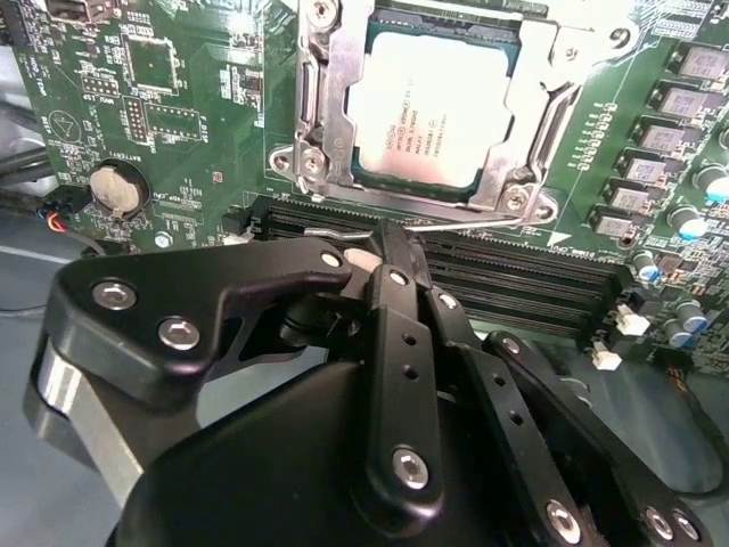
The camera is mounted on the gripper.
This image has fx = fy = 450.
> Which is nearer to the camera, would you say: the spot at (x=434, y=399) or the spot at (x=677, y=140)? Use a full sentence.
Of the spot at (x=434, y=399) and the spot at (x=677, y=140), the one in front from the camera's view is the spot at (x=434, y=399).
> Along the viewing direction, how far away is the socket at (x=322, y=124)? Answer in centimetres. Use a full sentence.
In camera coordinates, the socket at (x=322, y=124) has a depth of 14.7 cm.
> Pick the nearer of the spot at (x=502, y=157) and the spot at (x=281, y=277). Use a full sentence.
Of the two, the spot at (x=502, y=157) and the spot at (x=281, y=277), the one nearest the camera is the spot at (x=281, y=277).
> At what distance from the camera does the spot at (x=498, y=290) appear? Answer in centimetres. Use a full sentence.
In camera coordinates, the spot at (x=498, y=290) has a depth of 18.2 cm.
> how far apart the socket at (x=322, y=124) and the spot at (x=281, y=277)
Answer in centimetres. Use a full sentence.
Taking depth into account, the socket at (x=322, y=124) and the spot at (x=281, y=277) are 7.1 cm apart.
> What depth would a depth sensor at the camera report for the spot at (x=482, y=83)? Answer in centimetres. Use a full sentence.
In this image, the depth of the spot at (x=482, y=83) is roughly 13.0 cm.
> What's the spatial distance between the spot at (x=677, y=140) and the spot at (x=482, y=83)? Answer in centimetres. Use a full sentence.
From the spot at (x=677, y=140) to the spot at (x=482, y=83) it is 6.0 cm.
